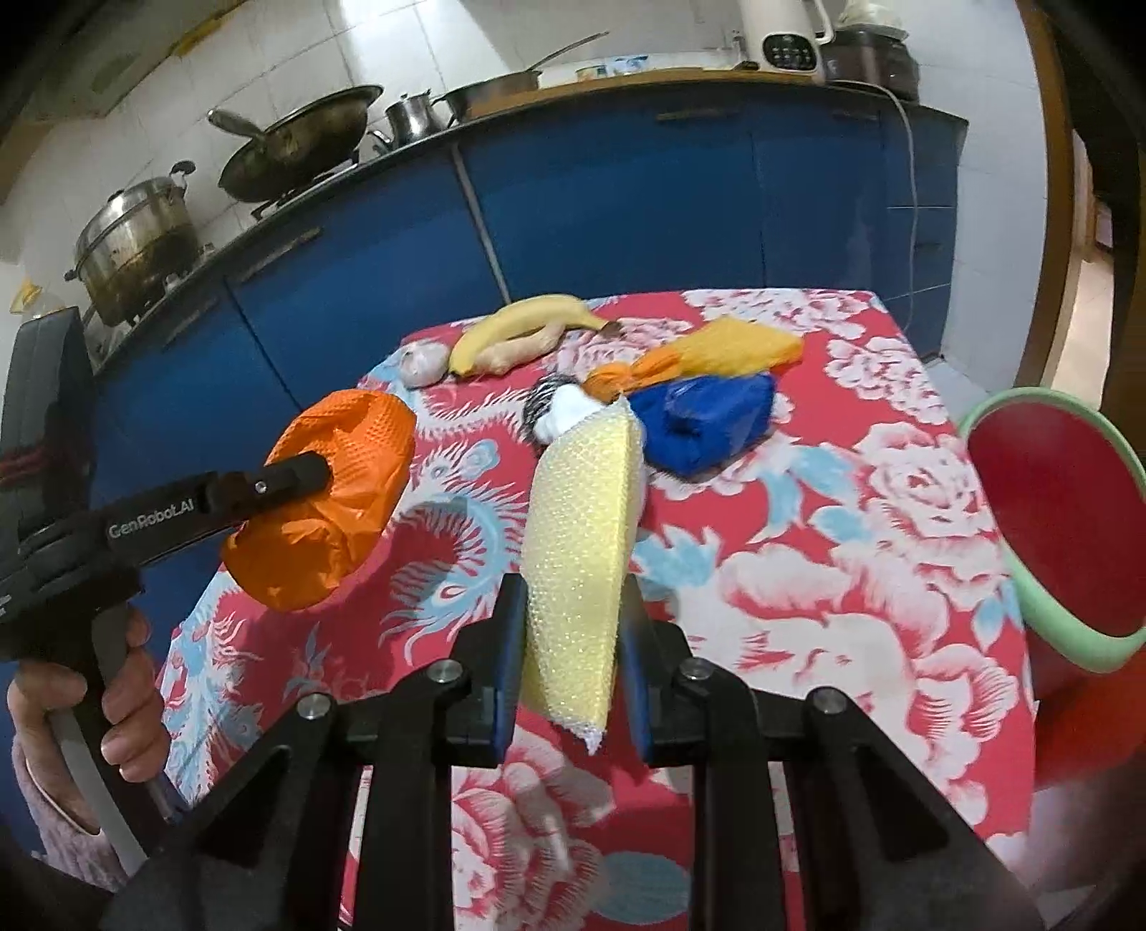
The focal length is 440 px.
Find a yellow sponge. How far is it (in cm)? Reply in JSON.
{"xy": [586, 483], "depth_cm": 11.0}
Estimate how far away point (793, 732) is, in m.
0.063
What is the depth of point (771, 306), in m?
0.355
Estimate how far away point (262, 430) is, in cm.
59.9
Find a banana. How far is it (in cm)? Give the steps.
Pixel: (519, 318)
Endpoints: (451, 352), (587, 306)
Apparent size = √((587 - 451)² + (352 - 306)²) = 144 px
Physical size ≈ 13.3 cm
Depth = focal length × physical size / apparent size = 440 × 13.3 / 144 = 40.6 cm
